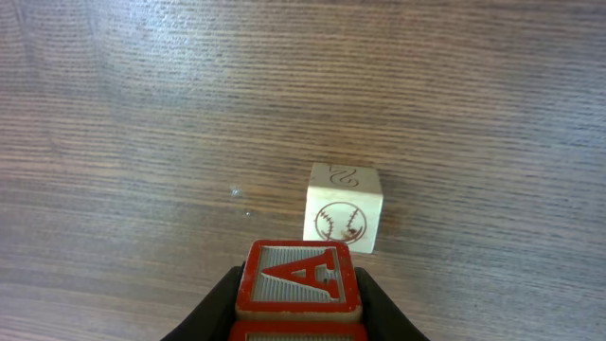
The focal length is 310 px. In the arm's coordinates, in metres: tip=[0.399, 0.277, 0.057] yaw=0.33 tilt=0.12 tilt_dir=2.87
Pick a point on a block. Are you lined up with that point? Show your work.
Block: pixel (344, 206)
Spot straight below the gripper: (308, 226)
Error right in the picture ≈ 0.014 m
Error up in the picture ≈ 0.009 m
Picture right, in the arm's axes = (cos(yaw), sin(yaw)) = (cos(0.33), sin(0.33)) = (0.946, 0.324)
Picture up, in the arm's axes = (-sin(yaw), cos(yaw)) = (-0.324, 0.946)
Move = error right · picture right + error up · picture up = 0.014 · (0.946, 0.324) + 0.009 · (-0.324, 0.946) = (0.010, 0.013) m
New position = tip + move = (0.399, 0.277) + (0.010, 0.013) = (0.409, 0.290) m
Distance to move = √(0.010² + 0.013²) = 0.016 m
Lined up (within 0.02 m)? 0.016 < 0.02, so yes
